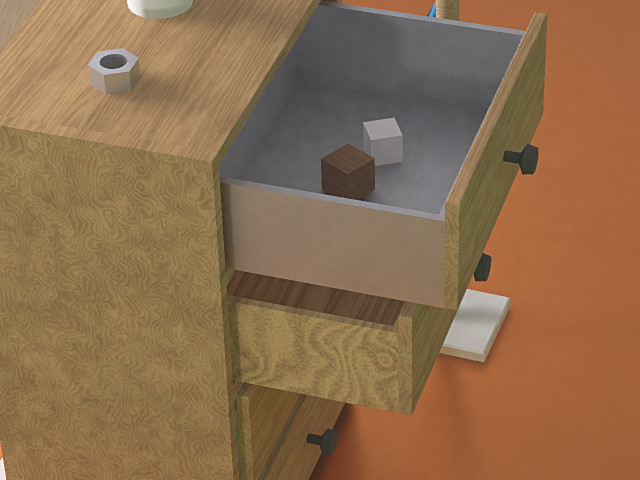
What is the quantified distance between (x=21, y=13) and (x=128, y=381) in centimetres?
281.2

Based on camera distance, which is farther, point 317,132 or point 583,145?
point 583,145

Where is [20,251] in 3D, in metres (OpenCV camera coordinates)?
(-0.266, 0.010, 1.944)

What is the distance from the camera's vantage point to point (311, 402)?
221.0 centimetres

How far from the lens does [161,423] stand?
2.018m

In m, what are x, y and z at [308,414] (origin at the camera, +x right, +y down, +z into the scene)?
(-0.012, 0.176, 2.207)

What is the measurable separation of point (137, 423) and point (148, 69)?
336 millimetres

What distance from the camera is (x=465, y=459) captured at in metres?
2.294

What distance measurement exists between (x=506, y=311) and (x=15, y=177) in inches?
30.05

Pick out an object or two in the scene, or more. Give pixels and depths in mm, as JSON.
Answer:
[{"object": "block", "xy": [383, 141], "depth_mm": 2006}]

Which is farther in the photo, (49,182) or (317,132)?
(317,132)

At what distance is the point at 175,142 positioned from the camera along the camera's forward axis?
72.31 inches

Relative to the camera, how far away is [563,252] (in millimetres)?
2570

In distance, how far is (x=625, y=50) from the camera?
9.559 feet

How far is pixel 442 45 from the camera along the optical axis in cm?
206.1

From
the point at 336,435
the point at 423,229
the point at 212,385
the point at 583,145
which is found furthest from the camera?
the point at 583,145

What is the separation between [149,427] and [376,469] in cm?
34.4

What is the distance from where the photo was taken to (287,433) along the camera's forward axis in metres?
2.145
